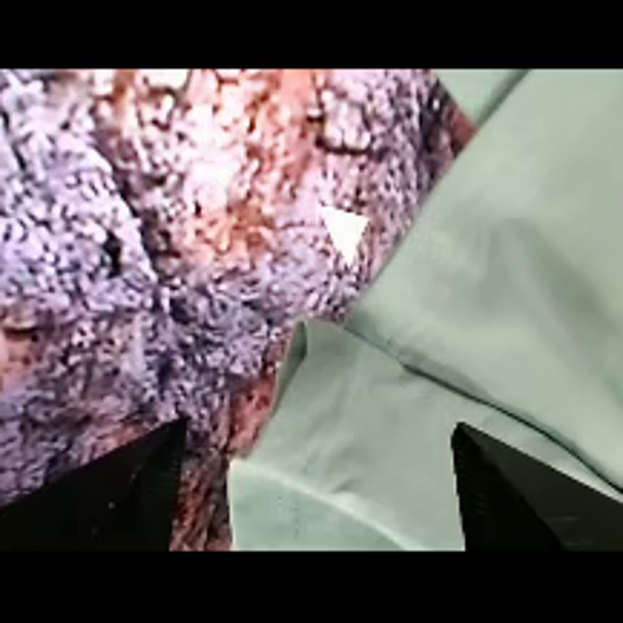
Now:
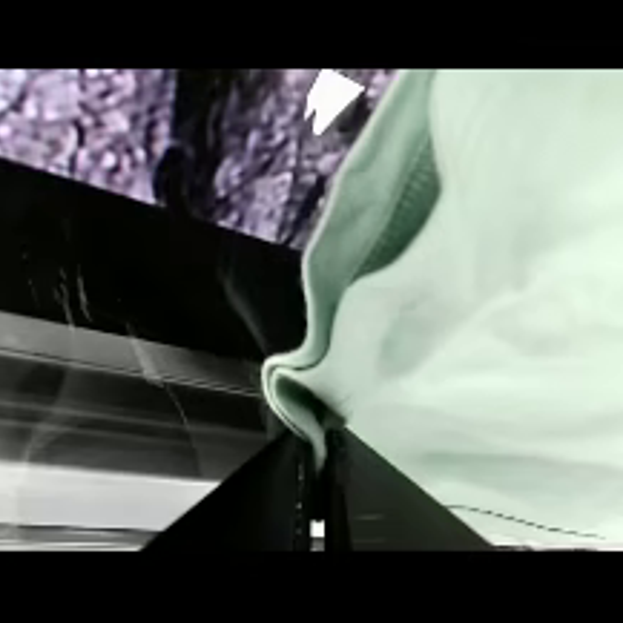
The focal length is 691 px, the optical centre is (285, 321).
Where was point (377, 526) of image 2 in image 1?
on the gripper
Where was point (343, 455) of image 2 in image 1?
on the gripper
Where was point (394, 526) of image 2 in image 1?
on the gripper
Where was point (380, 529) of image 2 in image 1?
on the gripper
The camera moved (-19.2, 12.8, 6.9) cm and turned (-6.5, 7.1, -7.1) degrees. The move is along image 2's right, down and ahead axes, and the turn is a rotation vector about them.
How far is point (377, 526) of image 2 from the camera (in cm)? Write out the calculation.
In image 1: it moves with the camera, so can't triangulate
Depth by eye ≈ 11.4 cm
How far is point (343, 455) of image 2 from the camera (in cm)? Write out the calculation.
In image 1: it moves with the camera, so can't triangulate
Depth by eye ≈ 14.3 cm
